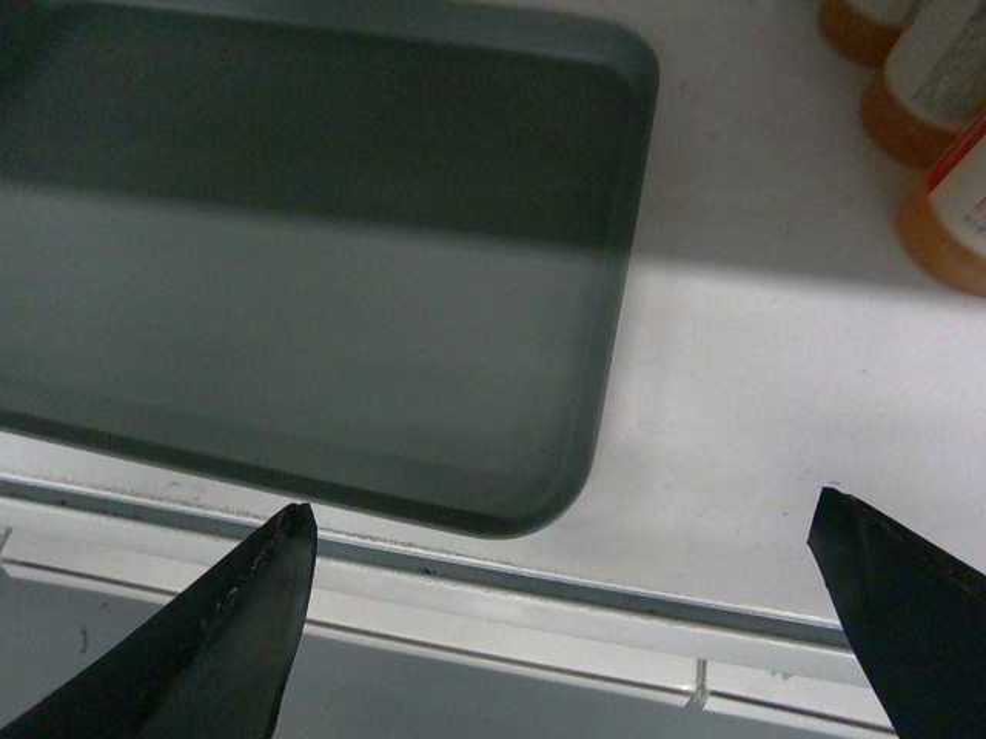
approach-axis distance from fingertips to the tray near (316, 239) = 183 millimetres.
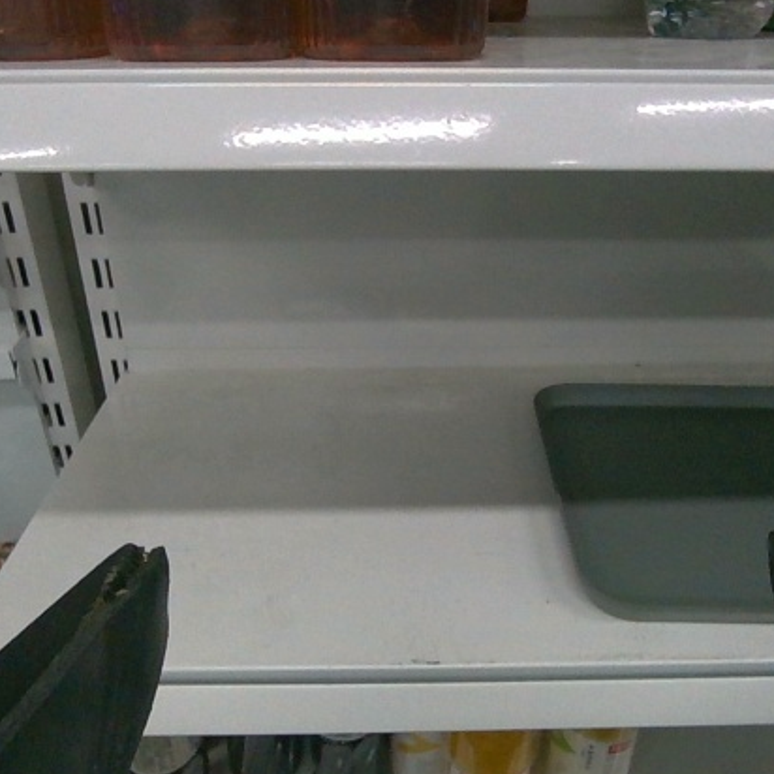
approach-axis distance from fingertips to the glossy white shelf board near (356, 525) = 300 millimetres.
